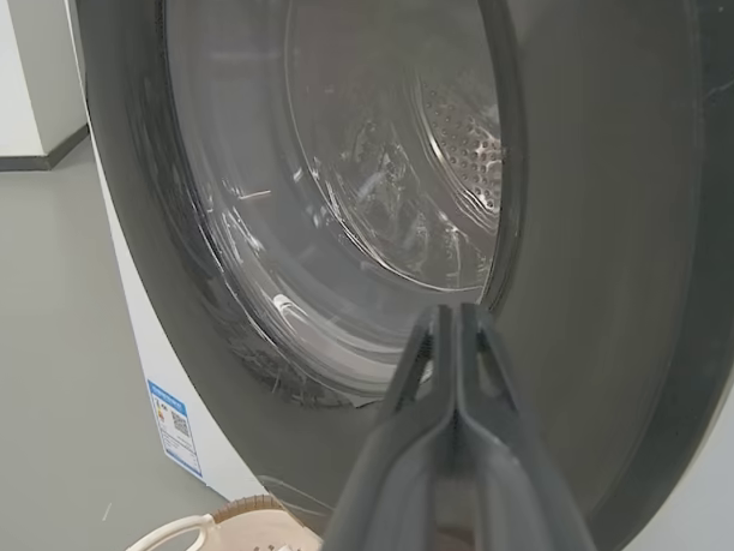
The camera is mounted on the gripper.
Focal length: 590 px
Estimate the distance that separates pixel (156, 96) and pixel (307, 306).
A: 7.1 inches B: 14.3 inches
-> A
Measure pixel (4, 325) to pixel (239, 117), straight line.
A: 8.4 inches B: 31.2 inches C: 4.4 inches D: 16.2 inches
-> B
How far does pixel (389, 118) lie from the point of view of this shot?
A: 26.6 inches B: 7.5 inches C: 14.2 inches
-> C
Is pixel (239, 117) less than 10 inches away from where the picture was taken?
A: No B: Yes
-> A
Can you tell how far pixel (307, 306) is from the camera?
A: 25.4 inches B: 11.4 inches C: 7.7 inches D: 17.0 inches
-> D
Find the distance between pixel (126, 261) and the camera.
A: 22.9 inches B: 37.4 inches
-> A
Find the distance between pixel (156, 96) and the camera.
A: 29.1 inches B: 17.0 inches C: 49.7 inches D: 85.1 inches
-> B
